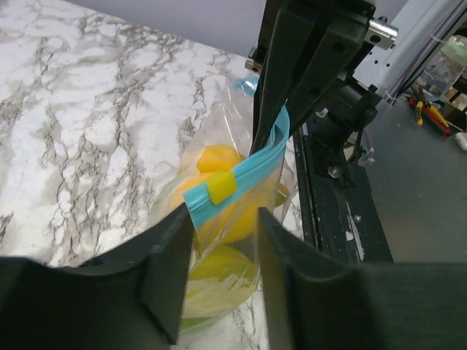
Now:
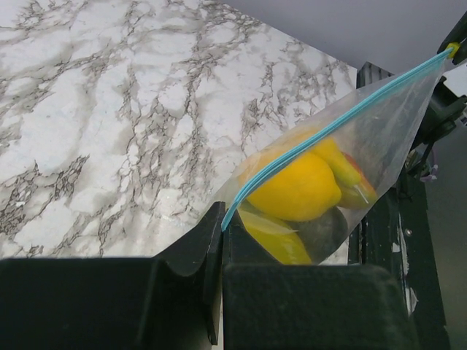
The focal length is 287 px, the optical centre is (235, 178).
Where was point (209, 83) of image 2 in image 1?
[138, 110]
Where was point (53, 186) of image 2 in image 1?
out of view
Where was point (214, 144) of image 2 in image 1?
[152, 172]
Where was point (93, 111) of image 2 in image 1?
[11, 163]
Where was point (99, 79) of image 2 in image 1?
[14, 127]
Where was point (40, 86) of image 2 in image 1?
out of view
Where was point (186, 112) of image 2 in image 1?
[118, 145]
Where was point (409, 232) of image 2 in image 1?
[359, 218]
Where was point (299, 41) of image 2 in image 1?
[225, 51]
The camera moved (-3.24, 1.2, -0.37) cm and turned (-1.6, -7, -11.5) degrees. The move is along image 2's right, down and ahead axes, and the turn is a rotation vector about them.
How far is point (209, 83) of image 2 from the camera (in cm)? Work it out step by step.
Same point in image 1: (138, 110)
Lens distortion: small
With the camera's turn undone = (138, 110) rotated by (1.6, 7, 11.5) degrees = (191, 90)
Disparity in x = 191 - 209 = -18 px
Pixels from centre = 191 - 235 = -44 px
Depth = (focal length * move right - pixels from centre * move ahead) / disparity = (287 * (-3.24) - (-44) * (-0.37)) / (-18) = (-929.88 - 16.28) / (-18) = -946.16 / (-18) = 52.6 cm
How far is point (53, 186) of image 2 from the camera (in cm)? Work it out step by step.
Same point in image 1: out of view, so can't triangulate
Depth ~ 32.8 cm
